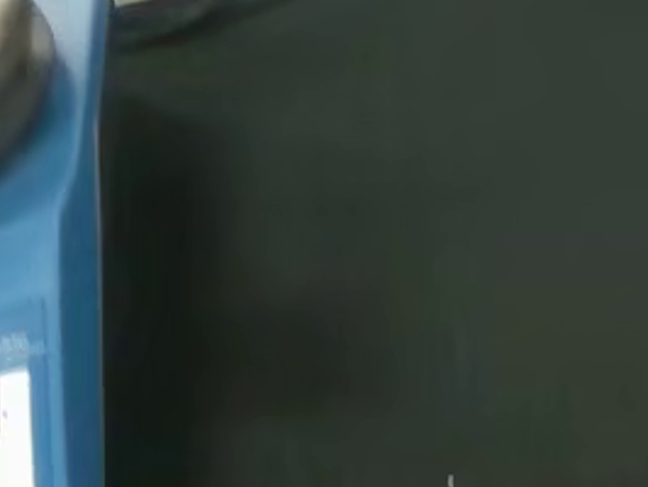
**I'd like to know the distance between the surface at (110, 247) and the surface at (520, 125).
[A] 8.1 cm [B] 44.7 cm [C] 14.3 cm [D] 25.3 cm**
C

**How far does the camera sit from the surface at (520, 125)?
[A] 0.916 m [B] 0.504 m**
B

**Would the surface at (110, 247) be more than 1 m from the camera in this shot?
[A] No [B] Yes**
A

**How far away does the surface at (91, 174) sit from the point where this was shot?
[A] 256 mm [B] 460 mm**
B

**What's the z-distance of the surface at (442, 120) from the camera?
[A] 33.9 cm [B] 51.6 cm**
B

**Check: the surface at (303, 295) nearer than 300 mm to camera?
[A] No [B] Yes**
A

